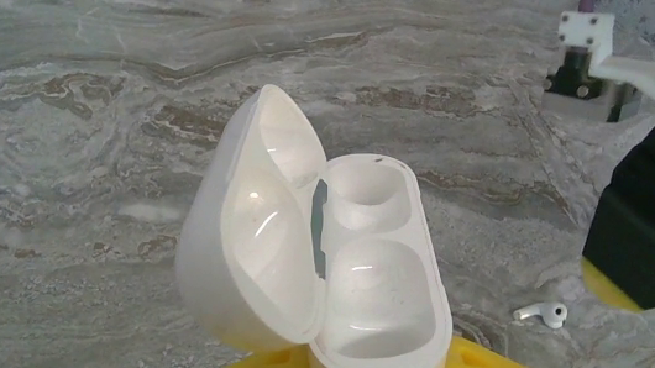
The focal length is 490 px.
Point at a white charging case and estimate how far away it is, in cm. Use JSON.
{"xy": [304, 250], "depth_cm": 7.4}
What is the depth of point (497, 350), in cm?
28.1
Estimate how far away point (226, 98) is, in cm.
36.8
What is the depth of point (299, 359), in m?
0.07
